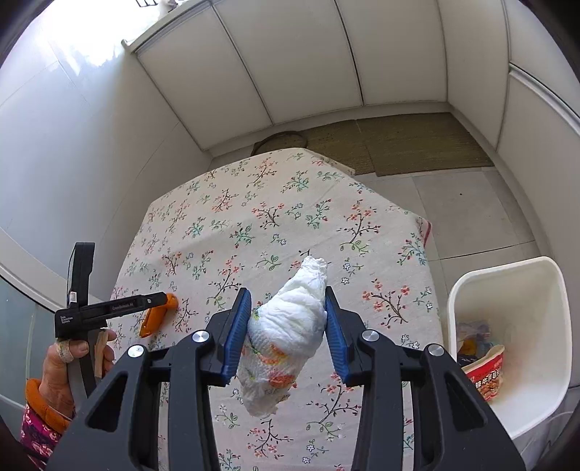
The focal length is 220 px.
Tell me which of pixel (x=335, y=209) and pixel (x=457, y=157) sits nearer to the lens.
Pixel (x=335, y=209) is in front.
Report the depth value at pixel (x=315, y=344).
Depth: 0.094m.
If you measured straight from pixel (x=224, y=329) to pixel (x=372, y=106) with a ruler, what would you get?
Roughly 0.992m.
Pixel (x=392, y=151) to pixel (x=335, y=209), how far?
Somewhere around 0.558m.
